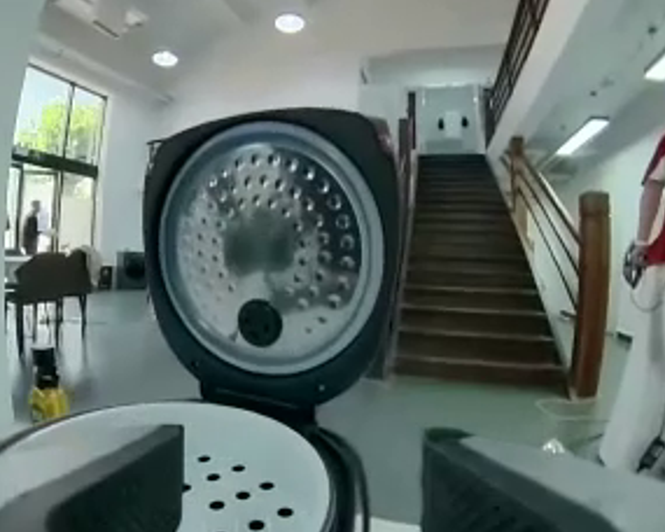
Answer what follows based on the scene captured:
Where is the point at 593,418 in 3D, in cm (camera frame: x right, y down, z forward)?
(146.8, 84.8, 166.4)

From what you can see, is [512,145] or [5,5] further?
[512,145]

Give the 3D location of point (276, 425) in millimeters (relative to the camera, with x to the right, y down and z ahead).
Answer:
(-45, 135, 278)

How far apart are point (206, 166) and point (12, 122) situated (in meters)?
1.147

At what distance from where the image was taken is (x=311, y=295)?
1.007 feet

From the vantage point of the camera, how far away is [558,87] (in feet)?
8.691

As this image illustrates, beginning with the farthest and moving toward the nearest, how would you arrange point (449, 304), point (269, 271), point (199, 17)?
point (199, 17) > point (449, 304) > point (269, 271)

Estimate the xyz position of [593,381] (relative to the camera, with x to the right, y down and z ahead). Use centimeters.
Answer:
(164.4, 72.1, 191.2)

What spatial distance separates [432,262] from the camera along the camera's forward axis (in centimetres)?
345.4

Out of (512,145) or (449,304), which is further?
(512,145)

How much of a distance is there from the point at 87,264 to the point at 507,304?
356.9 cm

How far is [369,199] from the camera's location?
0.894 feet

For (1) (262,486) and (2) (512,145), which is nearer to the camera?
(1) (262,486)

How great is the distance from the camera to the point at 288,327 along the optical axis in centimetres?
31.7

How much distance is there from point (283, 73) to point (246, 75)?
756 mm

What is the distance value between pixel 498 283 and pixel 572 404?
136.2cm

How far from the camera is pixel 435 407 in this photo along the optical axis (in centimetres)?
194.8

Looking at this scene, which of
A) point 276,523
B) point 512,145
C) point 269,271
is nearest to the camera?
point 276,523

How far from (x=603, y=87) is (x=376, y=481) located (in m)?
3.700

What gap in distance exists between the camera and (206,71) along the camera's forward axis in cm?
615.7

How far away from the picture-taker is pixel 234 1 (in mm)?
4957

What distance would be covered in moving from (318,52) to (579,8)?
4942 millimetres

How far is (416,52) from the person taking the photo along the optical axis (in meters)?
5.451
